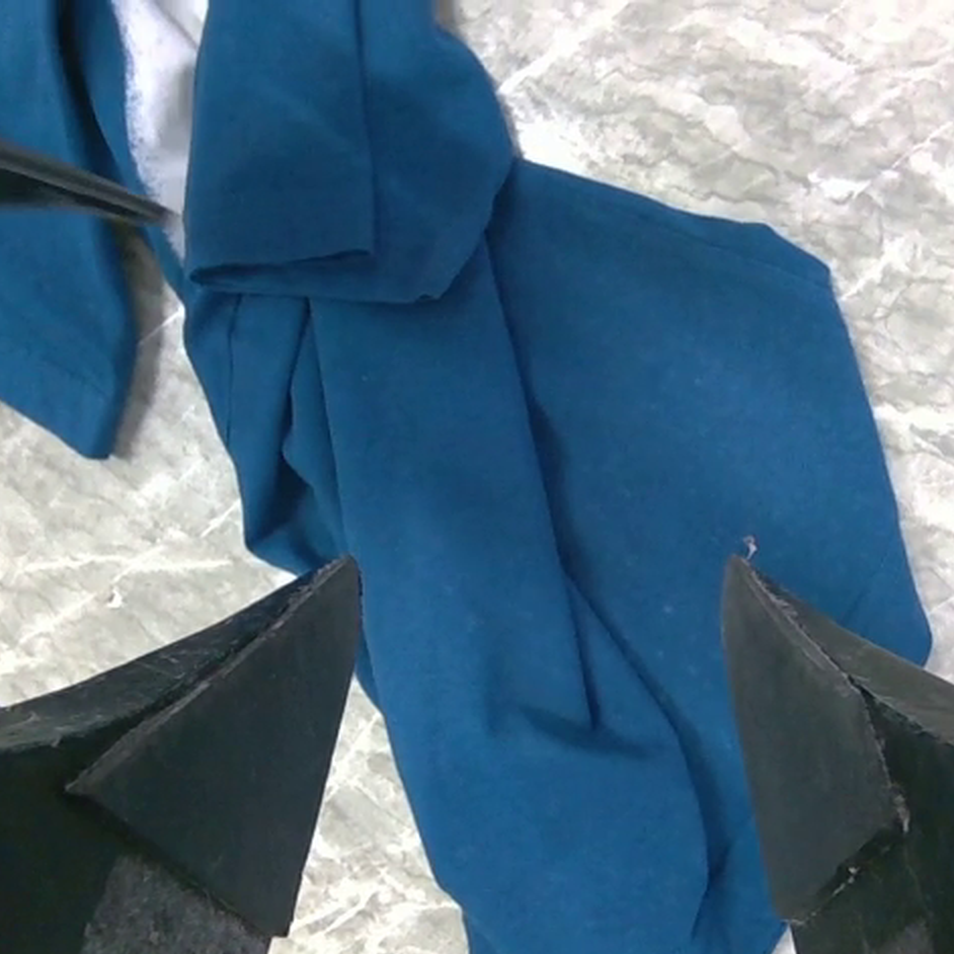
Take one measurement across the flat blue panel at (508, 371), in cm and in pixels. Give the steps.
Physical span ≈ 19.9 cm
Endpoints: (248, 542), (736, 223)
Span in the image = √((736 − 248)² + (542 − 223)²) = 583 px
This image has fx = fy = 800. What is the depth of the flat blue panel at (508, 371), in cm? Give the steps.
Depth = focal length × physical span ÷ span in the image = 800 × 19.9 ÷ 583 = 27.3 cm
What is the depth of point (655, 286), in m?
0.26
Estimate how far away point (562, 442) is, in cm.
26.5
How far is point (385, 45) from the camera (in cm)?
25.6
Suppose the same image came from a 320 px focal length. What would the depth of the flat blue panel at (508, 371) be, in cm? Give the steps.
Depth = focal length × physical span ÷ span in the image = 320 × 19.9 ÷ 583 = 10.9 cm
